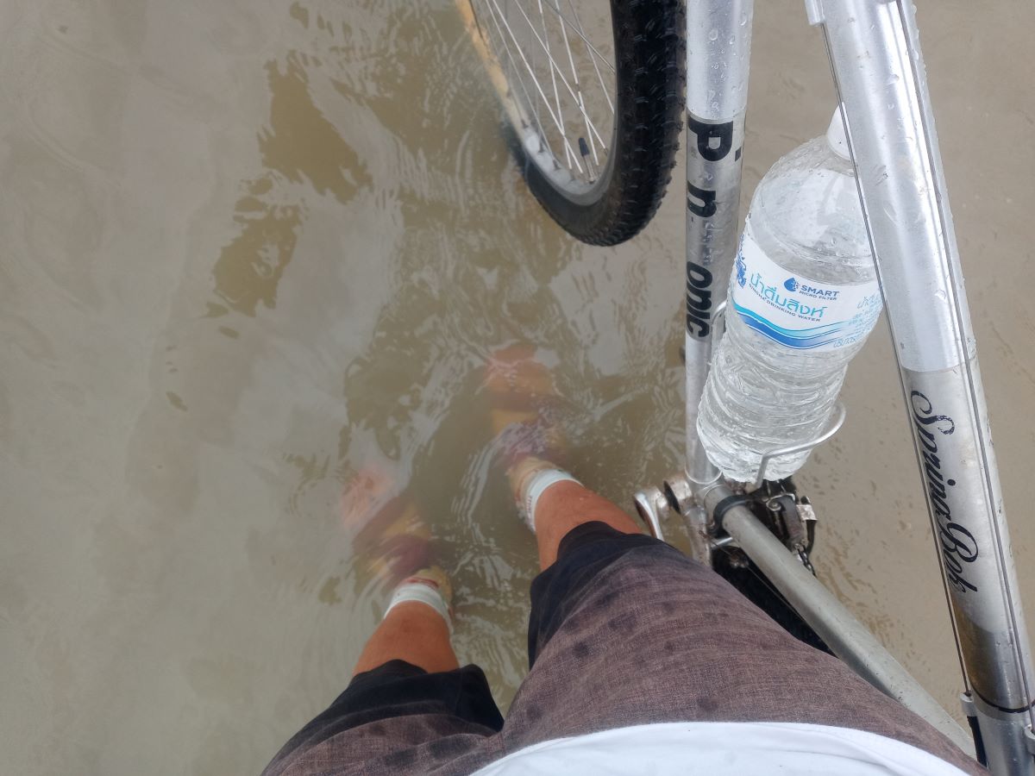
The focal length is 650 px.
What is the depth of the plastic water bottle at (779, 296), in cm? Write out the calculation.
Opposite edges: (835, 109), (742, 483)
Real size: about 30.9 cm
Size in the image = sqrt((835 - 742)^2 + (483 - 109)^2) = 385 px
Depth = focal length * real size / size in the image = 650 * 30.9 / 385 = 52.2 cm
